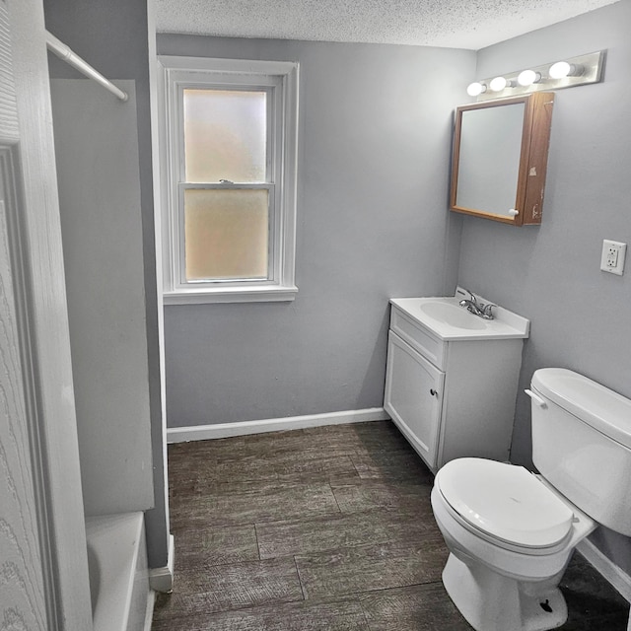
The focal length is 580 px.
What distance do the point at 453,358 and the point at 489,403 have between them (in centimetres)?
32

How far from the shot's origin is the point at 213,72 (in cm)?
282

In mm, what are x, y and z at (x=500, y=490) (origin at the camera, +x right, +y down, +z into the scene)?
(654, 619, 2041)

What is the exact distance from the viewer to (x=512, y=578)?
1814 millimetres

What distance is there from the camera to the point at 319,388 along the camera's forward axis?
3363 mm

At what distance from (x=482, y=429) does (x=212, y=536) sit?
1346 millimetres

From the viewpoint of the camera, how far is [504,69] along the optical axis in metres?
2.81

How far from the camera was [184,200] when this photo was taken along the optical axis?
2.99 m

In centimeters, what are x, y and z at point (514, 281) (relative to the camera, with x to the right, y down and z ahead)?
(97, -17, 280)

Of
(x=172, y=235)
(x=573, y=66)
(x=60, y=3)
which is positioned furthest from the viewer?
(x=172, y=235)

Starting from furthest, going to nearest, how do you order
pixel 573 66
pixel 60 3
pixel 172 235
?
pixel 172 235, pixel 573 66, pixel 60 3

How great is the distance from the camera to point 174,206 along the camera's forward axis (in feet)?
9.64

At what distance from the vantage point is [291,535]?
2453 mm

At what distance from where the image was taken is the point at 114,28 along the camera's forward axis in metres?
1.66

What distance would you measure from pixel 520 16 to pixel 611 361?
1432 millimetres

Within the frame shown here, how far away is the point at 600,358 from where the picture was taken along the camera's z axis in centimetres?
225

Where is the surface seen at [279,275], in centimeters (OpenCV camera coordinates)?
(-20, -22, 316)

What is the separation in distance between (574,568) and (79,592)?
214 centimetres

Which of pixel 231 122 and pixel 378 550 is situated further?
pixel 231 122

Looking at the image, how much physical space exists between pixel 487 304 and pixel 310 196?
42.8 inches

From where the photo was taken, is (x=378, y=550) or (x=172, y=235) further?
(x=172, y=235)

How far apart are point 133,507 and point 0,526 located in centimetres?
156
